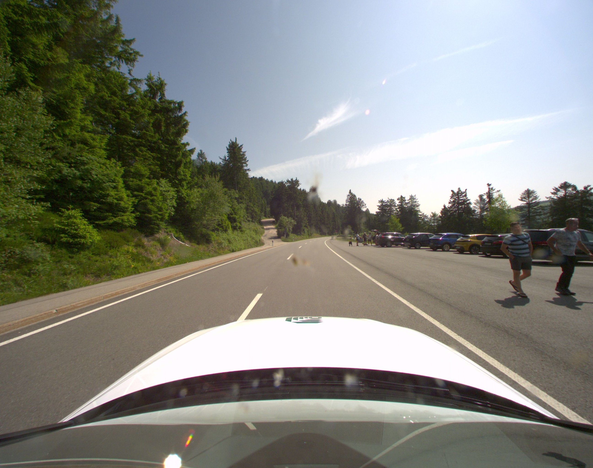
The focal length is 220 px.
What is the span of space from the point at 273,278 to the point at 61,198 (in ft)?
37.3

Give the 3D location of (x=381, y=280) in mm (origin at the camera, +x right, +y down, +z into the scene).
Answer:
(2596, 1498, 7101)

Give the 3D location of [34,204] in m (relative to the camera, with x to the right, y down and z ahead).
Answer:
(-8.65, -0.92, 7.21)

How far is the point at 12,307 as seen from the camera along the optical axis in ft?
16.7

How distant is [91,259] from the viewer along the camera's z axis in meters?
8.80

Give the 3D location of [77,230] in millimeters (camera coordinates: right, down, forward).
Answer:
(-8698, -103, 8652)

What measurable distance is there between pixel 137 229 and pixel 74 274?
6.45 m

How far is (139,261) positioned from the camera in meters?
10.5

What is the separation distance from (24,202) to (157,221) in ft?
26.7

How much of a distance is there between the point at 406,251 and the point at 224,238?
656 inches

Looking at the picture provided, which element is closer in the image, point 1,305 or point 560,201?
point 1,305

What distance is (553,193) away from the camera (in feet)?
200

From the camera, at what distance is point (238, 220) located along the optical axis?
32311 mm

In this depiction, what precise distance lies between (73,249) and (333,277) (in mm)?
9772

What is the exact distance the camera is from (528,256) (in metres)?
5.25

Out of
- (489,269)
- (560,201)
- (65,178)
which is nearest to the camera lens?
(489,269)

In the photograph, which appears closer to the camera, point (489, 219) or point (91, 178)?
point (91, 178)

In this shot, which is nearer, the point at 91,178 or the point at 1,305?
the point at 1,305

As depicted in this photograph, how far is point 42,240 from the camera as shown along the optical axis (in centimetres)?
796

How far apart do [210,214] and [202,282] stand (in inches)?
612

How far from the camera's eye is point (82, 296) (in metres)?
5.69

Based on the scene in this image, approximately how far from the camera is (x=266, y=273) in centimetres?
889

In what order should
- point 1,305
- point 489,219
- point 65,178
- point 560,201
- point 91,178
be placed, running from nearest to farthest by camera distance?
point 1,305 < point 65,178 < point 91,178 < point 489,219 < point 560,201
